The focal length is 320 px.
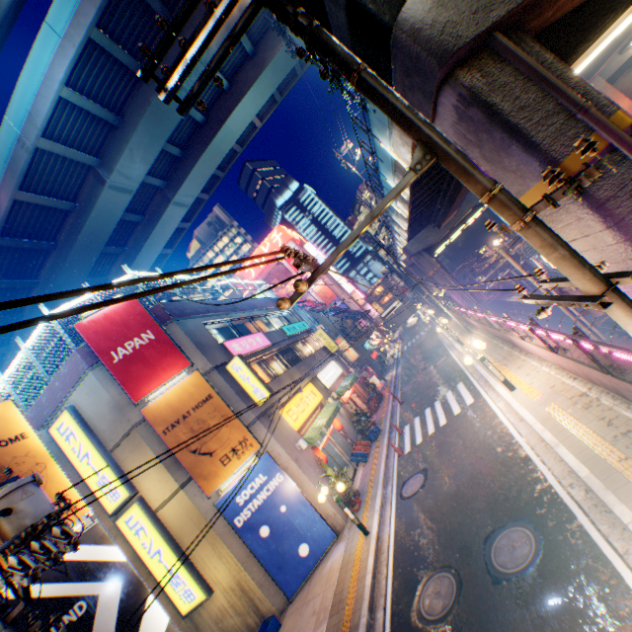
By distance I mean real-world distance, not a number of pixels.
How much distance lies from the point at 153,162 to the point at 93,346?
14.2 m

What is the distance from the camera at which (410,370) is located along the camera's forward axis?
29.0 meters

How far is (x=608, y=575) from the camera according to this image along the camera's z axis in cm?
511

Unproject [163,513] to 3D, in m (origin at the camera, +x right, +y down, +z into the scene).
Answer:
(-5.97, 7.75, 12.37)

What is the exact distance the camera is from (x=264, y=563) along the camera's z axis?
11602mm

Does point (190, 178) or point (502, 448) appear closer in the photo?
point (502, 448)

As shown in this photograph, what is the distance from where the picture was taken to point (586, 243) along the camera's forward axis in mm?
6938

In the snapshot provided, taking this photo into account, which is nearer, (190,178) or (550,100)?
(550,100)

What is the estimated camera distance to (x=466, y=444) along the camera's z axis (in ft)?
37.8

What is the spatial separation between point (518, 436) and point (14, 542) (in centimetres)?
1180

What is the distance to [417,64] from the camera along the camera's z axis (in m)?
6.39

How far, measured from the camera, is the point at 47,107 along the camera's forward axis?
16.3 metres

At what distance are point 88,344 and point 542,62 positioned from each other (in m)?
16.5

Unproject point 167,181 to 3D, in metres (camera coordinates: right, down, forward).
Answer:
(-11.77, -10.68, 25.03)

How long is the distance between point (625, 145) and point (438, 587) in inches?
386

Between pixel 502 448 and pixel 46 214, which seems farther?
pixel 46 214

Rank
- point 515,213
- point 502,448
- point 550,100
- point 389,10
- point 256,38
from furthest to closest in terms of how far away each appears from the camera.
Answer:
point 256,38, point 502,448, point 389,10, point 550,100, point 515,213

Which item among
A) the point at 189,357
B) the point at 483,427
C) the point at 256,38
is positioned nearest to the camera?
the point at 483,427

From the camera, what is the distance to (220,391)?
14.0m

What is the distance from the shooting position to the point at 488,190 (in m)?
2.97

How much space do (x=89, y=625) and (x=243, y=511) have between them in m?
5.23

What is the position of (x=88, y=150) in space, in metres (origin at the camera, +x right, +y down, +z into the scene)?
(-13.88, -10.08, 19.27)

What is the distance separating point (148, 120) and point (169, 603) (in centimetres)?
2408
